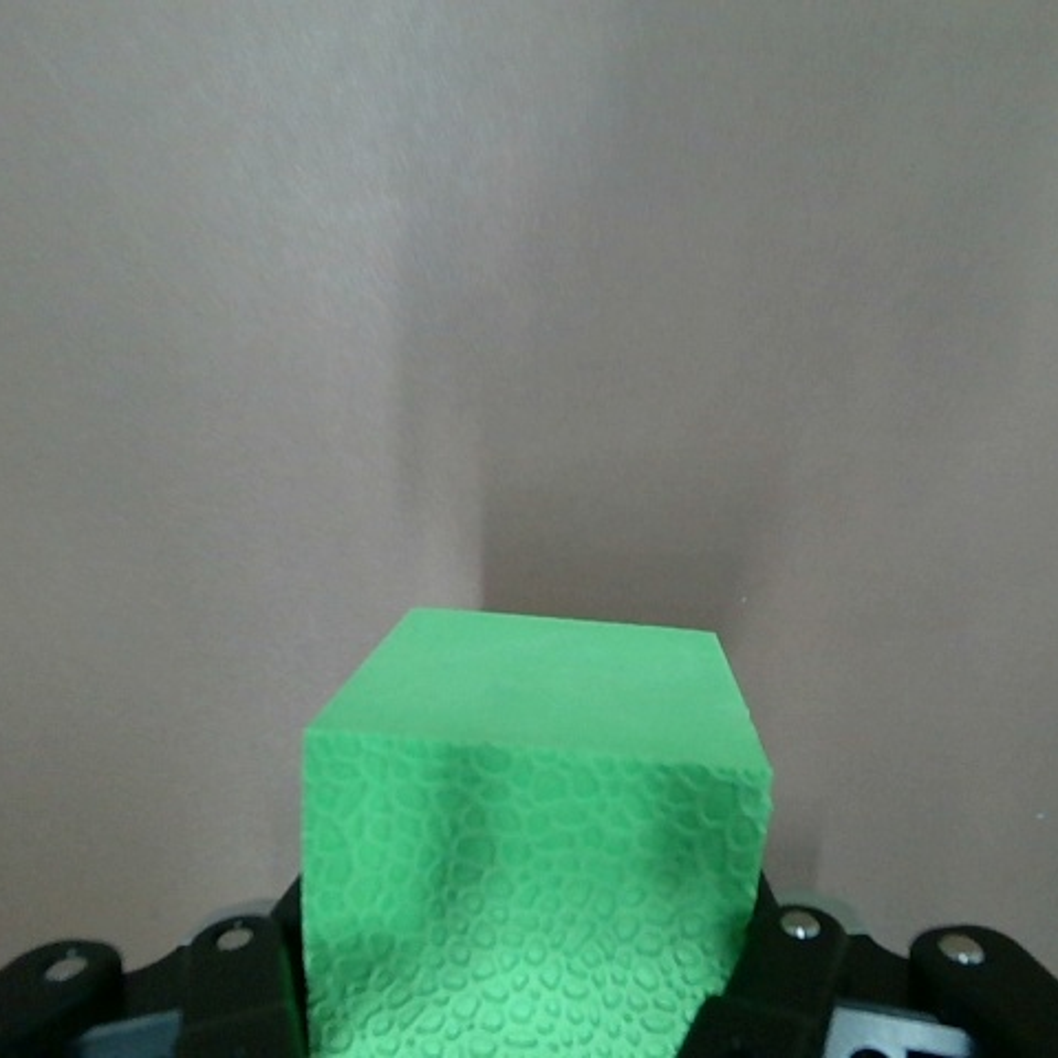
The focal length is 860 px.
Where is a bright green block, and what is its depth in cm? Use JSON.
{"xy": [534, 814], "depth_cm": 10.1}
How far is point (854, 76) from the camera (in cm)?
19.6
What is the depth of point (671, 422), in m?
0.209
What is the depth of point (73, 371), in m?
0.200
